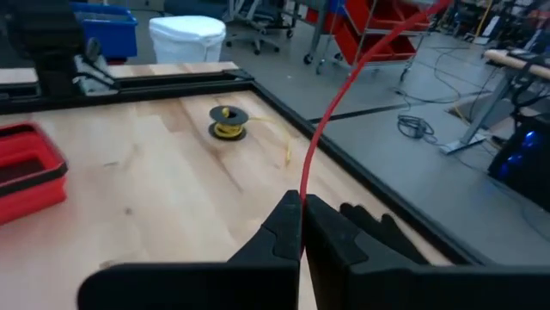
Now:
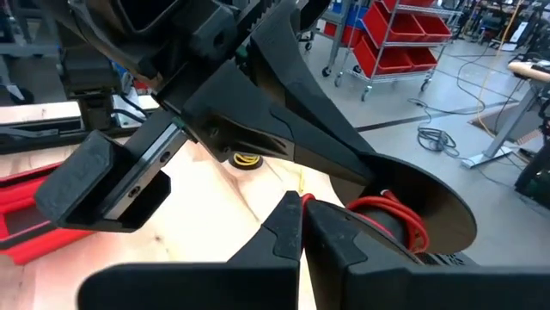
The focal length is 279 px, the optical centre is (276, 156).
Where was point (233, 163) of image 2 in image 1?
[213, 134]
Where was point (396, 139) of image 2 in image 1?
[377, 126]
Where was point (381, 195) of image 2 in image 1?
moved
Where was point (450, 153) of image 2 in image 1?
[429, 140]
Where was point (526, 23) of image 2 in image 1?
[498, 18]
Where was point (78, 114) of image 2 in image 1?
[34, 79]
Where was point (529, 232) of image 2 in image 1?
[501, 214]
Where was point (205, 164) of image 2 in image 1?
[183, 134]
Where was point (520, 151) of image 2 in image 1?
[492, 138]
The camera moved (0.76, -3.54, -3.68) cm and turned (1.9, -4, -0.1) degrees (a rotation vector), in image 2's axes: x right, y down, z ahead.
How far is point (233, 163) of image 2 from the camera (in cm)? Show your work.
Same point in image 1: (213, 134)
Lens distortion: small
Without the rotation = (213, 134) rotated by (-1.9, 4, 0.1) degrees = (233, 143)
Parallax in y = 143 - 163 = -20 px
Pixels from centre = 143 - 156 = -13 px
Depth = (focal length · move down - pixels from centre · move ahead) / parallax = (279 · (-3.54) - (-13) · (-3.68)) / (-20) = (-987.66 - 47.84) / (-20) = -1035.5 / (-20) = 51.8 cm
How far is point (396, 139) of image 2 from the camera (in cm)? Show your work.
Same point in image 1: (377, 126)
Lens distortion: small
Without the rotation = (377, 126) rotated by (-1.9, 4, 0.1) degrees = (399, 135)
Parallax in y = 135 - 139 = -4 px, too small to triangulate
Depth ≈ 233.9 cm
